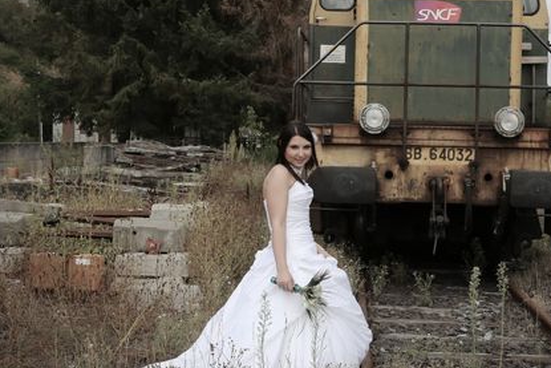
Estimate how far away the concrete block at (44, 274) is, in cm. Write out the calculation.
Edges: (26, 271), (66, 271)
Actual span: about 30.7 cm
Span in pixels = 66 - 26 = 40 px
Focal length: about 730 px
Distance from the camera = focal length * actual span / span in pixels = 730 * 30.7 / 40 = 560.3 cm
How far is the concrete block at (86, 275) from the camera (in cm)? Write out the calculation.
Edges: (66, 271), (105, 271)
Actual span: about 29.3 cm
Span in pixels = 105 - 66 = 39 px
Distance from the camera = focal length * actual span / span in pixels = 730 * 29.3 / 39 = 548.4 cm
